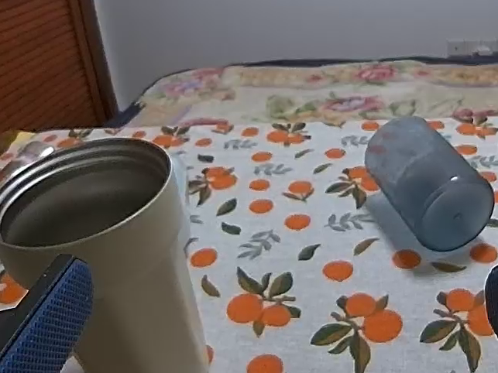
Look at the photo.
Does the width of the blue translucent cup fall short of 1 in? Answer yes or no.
No.
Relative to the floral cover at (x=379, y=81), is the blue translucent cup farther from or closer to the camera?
Closer.
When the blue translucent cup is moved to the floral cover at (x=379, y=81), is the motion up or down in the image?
Up.
